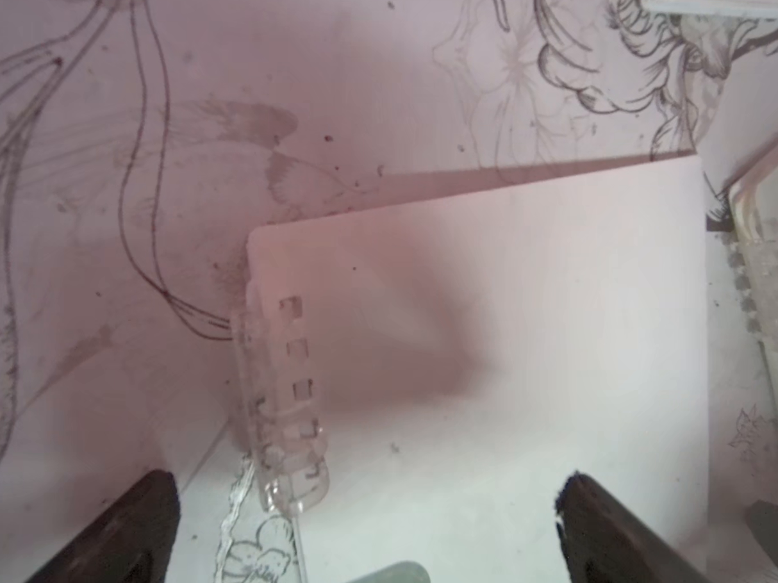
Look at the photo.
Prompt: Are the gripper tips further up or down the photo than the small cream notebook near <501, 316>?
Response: Down.

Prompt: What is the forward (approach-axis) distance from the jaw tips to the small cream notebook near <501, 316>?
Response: 4.2 centimetres.

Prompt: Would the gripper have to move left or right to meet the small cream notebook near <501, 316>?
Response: Right.

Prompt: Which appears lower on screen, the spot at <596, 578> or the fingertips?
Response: The spot at <596, 578>.

